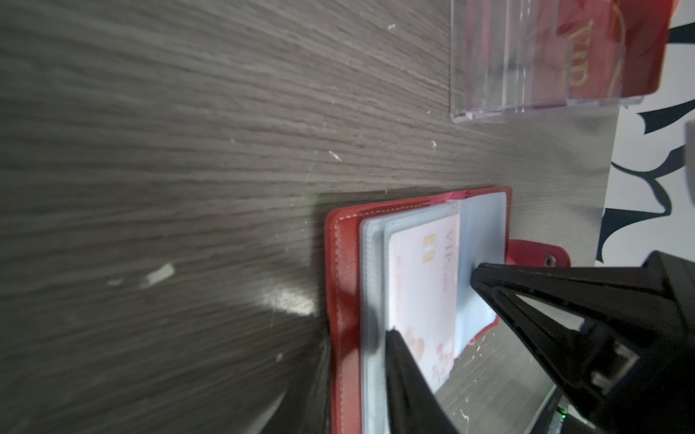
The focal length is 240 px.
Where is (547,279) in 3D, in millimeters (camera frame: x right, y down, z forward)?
(99, 34, 124)

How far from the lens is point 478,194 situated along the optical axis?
14.7 cm

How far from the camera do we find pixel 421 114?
4.53 inches

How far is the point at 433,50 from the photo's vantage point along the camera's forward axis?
11.5 centimetres

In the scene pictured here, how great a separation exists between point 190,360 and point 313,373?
1.39 inches

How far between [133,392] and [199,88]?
0.075 meters

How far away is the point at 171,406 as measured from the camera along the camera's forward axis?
0.068 metres

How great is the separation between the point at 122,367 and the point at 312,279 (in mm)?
54

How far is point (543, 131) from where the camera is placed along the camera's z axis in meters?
0.221

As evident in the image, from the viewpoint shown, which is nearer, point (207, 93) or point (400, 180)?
point (207, 93)

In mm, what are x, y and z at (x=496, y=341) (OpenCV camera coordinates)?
(125, 109, 213)

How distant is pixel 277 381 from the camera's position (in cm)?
8.8

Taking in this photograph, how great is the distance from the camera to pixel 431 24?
0.369ft

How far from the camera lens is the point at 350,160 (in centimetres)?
9.4

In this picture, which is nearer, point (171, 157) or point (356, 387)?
point (171, 157)

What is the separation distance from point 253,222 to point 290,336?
4.2cm

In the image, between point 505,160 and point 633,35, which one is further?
point 505,160
